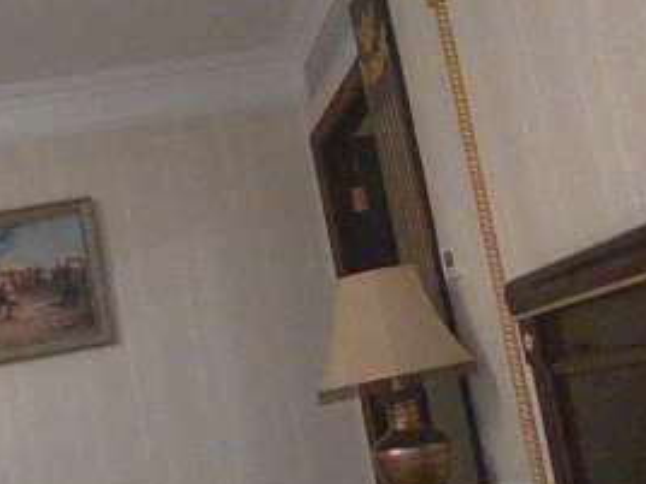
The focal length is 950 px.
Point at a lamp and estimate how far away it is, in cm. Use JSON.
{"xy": [391, 335], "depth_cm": 240.3}
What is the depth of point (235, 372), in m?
3.767
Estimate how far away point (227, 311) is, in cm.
379.5
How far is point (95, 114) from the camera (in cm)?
385.6
